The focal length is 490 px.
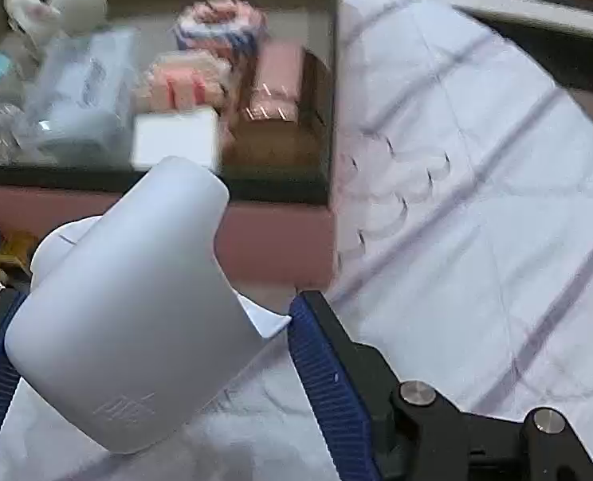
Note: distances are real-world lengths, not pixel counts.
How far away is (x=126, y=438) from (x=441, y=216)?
156 mm

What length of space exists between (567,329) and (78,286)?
17.5 centimetres

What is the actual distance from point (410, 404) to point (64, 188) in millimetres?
139

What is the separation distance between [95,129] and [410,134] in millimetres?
152

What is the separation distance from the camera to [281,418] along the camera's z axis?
0.528ft

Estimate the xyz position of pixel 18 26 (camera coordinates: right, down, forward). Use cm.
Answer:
(-18.2, -14.4, 26.9)

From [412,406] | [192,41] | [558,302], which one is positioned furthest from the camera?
[192,41]

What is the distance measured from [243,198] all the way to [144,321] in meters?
0.072

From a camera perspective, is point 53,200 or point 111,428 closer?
point 111,428

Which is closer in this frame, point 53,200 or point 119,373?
point 119,373

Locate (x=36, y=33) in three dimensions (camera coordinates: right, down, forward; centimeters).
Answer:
(-16.6, -13.6, 26.8)

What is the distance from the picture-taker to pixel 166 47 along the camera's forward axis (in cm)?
29.2

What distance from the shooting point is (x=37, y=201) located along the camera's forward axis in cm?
16.8

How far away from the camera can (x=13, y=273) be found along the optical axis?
0.621 feet

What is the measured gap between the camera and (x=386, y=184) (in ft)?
0.718

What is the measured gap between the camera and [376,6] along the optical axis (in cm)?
31.1

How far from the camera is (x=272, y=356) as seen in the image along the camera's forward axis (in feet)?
0.574

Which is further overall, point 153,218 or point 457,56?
point 457,56

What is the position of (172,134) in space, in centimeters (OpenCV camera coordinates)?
(-5.5, -4.7, 21.0)

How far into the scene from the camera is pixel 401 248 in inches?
7.85

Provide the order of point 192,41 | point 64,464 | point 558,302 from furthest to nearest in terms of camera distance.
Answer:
point 192,41, point 558,302, point 64,464

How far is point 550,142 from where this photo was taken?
22.9 centimetres

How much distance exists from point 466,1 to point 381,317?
0.942 metres
